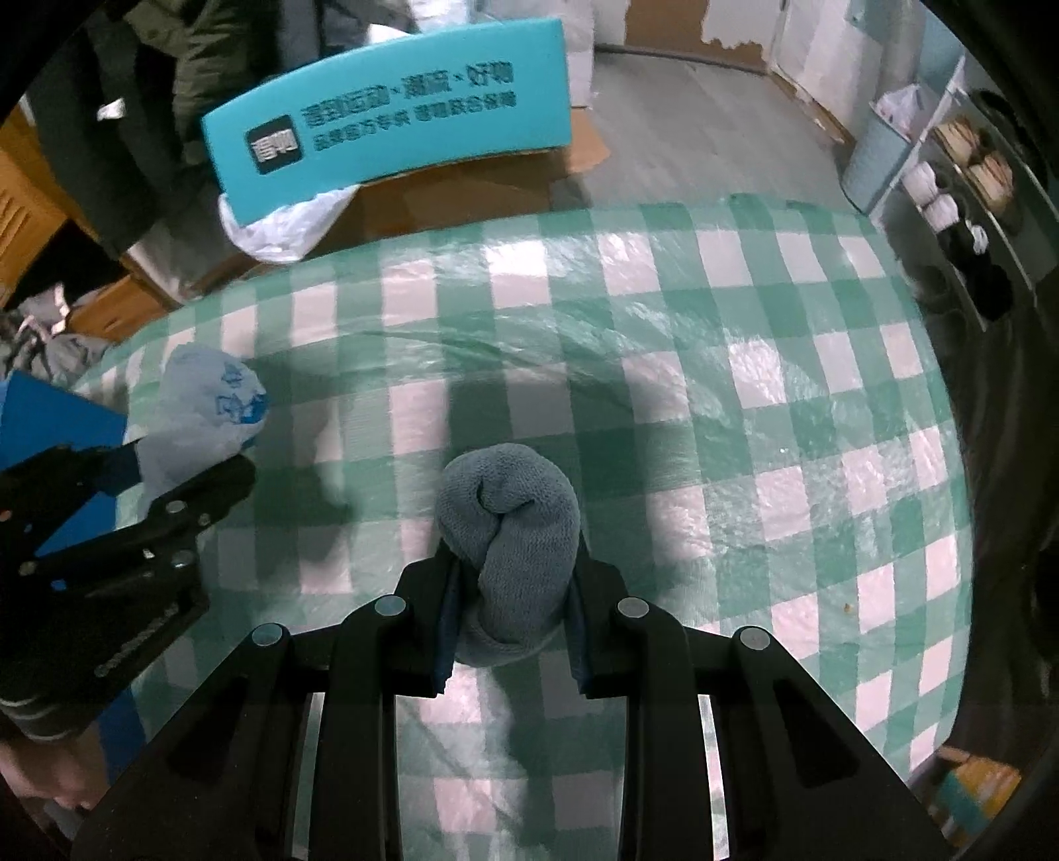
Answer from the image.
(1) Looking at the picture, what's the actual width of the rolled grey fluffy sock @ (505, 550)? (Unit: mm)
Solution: About 29 mm
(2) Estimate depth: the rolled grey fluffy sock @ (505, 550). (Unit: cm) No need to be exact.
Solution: About 9 cm
